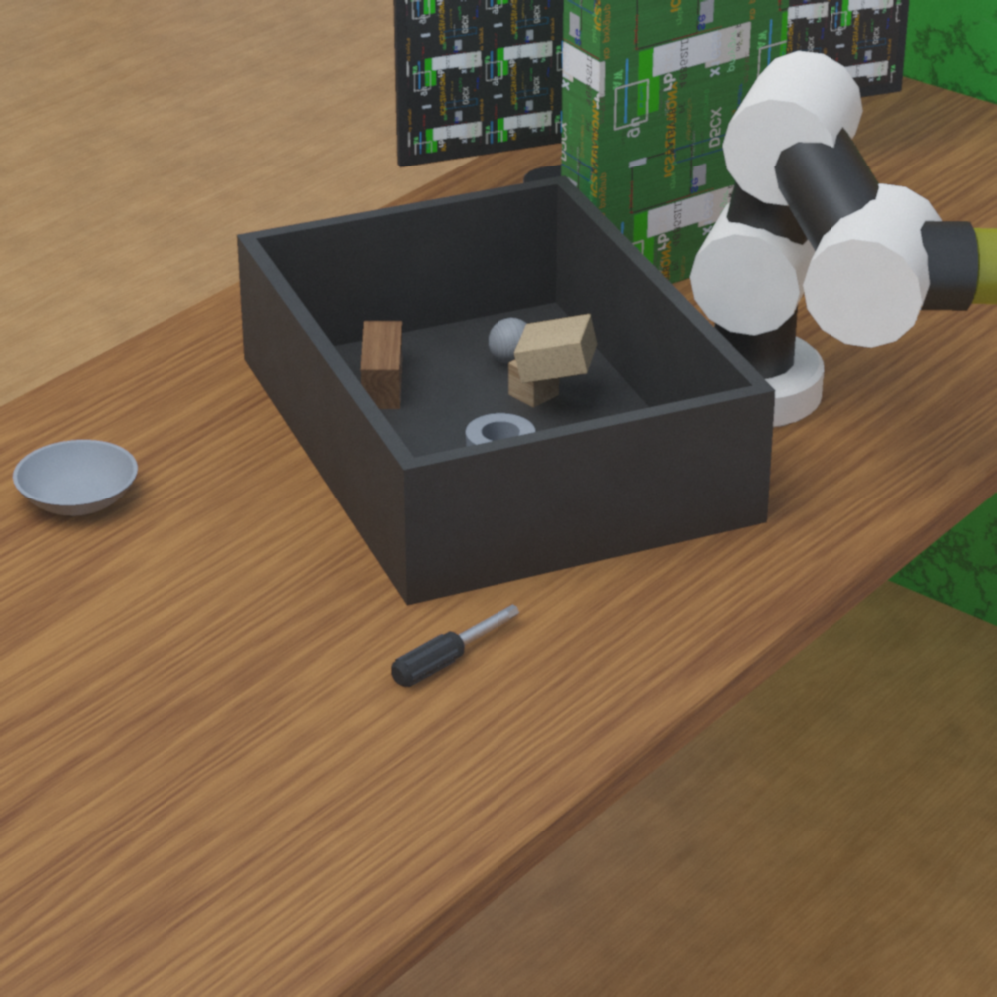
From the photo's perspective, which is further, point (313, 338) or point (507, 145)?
point (507, 145)

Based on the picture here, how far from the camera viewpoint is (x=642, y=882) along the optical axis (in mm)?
2653

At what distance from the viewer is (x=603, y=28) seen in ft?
7.255

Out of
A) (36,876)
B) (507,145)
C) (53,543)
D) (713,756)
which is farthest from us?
(713,756)

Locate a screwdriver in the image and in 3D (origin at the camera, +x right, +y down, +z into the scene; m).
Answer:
[443, 650], at (-0.040, 0.109, 1.890)

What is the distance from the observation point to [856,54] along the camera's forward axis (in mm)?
2528

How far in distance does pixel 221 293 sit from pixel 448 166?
170.2 centimetres

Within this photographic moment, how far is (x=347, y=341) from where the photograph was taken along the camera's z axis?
229.5cm

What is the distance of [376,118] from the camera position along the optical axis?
4192 mm

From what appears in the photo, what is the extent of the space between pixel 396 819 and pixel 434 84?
863 millimetres

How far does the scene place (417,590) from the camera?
196.4cm

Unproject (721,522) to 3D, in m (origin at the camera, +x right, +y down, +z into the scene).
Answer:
(0.172, 0.019, 2.045)

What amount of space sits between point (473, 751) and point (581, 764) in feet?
0.249

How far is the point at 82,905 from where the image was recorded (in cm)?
168.8

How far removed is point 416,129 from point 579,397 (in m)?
0.346

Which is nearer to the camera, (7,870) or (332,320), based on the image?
(7,870)

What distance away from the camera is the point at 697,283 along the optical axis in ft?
6.998

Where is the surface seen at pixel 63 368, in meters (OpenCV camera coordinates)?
(-0.580, -0.173, 3.523)

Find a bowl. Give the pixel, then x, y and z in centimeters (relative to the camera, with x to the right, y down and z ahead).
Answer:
[75,476], at (-33.8, -1.8, 211.1)
